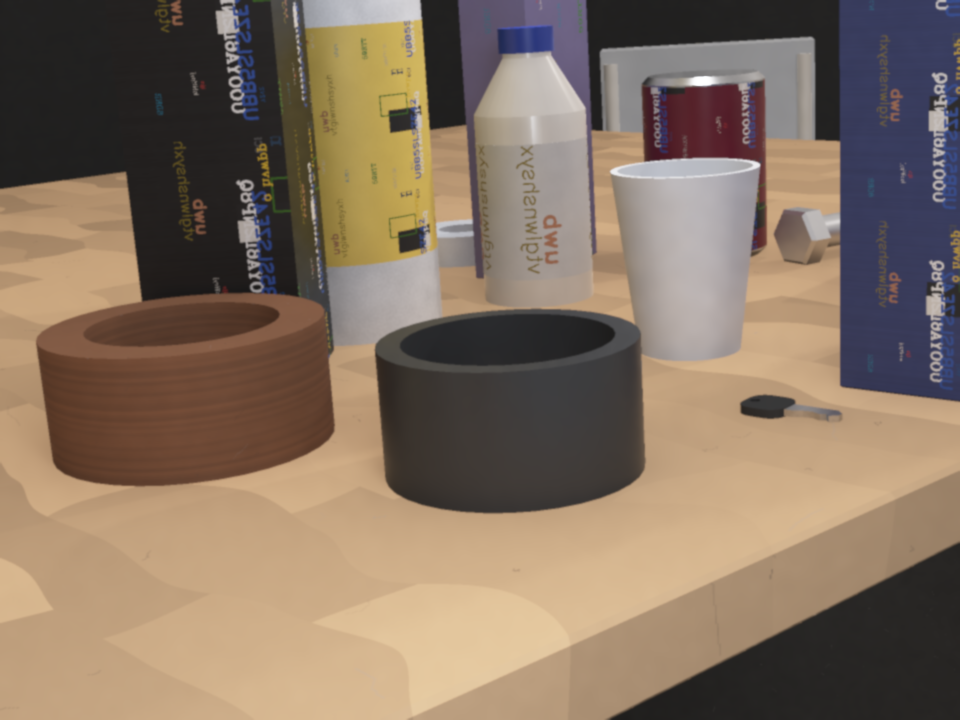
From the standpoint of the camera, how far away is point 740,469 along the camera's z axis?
0.50m

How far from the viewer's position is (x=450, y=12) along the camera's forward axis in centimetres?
384.4

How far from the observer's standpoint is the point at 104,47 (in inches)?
130.15

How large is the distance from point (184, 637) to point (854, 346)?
31.0 centimetres

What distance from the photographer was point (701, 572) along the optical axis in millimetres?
418

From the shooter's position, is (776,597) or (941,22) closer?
(776,597)

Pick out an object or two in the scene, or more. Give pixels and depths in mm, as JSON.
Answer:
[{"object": "bottle", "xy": [533, 178], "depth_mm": 761}]

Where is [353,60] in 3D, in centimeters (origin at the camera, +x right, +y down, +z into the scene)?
(-6.0, -14.2, 68.7)

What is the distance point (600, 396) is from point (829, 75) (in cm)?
452.2

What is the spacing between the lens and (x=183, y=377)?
51.6 cm

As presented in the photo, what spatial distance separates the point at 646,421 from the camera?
565mm

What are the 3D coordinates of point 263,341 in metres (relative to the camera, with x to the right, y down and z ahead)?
(-0.079, -0.007, 0.527)

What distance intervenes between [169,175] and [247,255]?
0.05 meters

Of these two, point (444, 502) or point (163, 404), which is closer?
point (444, 502)

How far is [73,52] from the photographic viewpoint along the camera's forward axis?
3.27 m

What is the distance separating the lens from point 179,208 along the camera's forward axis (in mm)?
618

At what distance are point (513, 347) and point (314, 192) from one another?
173 mm

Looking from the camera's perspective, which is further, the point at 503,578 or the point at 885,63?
the point at 885,63
